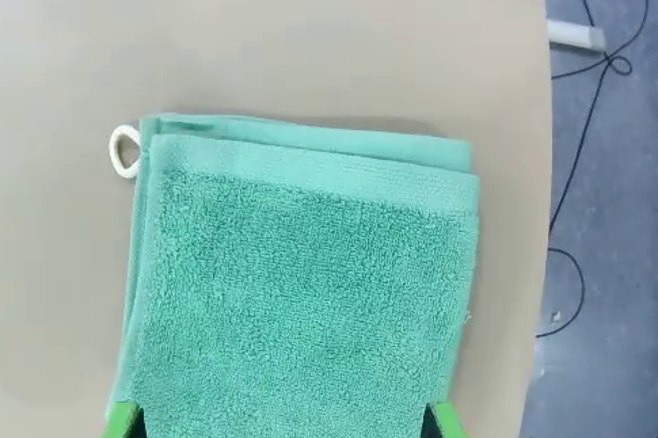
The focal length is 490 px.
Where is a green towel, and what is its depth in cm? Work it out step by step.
Location: (301, 263)
Edges: (128, 283), (464, 319)
Span in the image = √((464 − 128)² + (319 − 283)²) = 338 px
True span ≈ 17.2 cm
Depth = focal length × true span / span in the image = 490 × 17.2 / 338 = 24.9 cm
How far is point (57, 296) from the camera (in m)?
0.28
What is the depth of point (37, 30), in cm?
27.0
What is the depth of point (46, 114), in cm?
27.4
